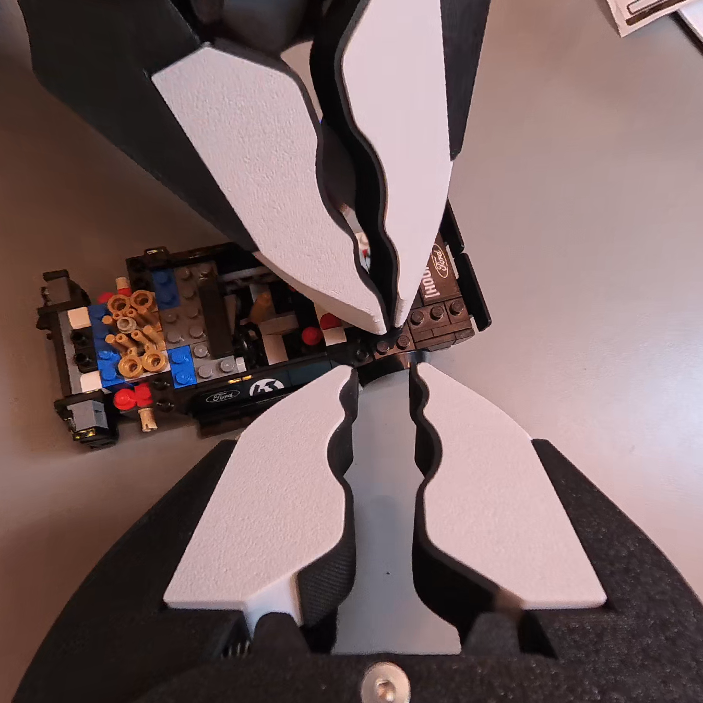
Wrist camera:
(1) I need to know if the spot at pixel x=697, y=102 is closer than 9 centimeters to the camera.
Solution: No.
